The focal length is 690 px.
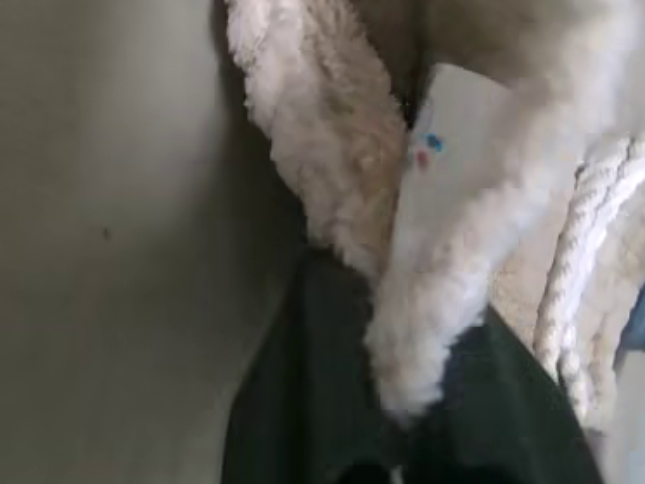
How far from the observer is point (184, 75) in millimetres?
81

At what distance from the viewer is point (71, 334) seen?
7.4 centimetres

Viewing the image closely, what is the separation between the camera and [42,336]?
0.07 meters

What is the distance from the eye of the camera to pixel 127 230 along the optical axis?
0.256ft

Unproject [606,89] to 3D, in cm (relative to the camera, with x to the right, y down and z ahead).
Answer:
(2.6, -1.4, 6.3)

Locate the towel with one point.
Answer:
[434,85]

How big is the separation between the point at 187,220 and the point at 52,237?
0.02m

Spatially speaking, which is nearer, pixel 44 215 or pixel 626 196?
pixel 44 215

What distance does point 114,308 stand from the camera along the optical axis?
0.08 m

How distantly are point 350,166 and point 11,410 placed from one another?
0.05m

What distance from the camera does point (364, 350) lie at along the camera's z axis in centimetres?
6.4

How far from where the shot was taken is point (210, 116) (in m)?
0.09

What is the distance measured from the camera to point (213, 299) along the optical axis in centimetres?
9.2

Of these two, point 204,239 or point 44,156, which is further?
point 204,239

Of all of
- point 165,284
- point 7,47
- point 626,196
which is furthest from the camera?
point 626,196

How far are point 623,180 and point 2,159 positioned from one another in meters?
0.21

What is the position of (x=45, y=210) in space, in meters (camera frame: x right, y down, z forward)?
(-0.029, -0.003, 0.069)

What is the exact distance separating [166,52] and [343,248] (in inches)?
1.22
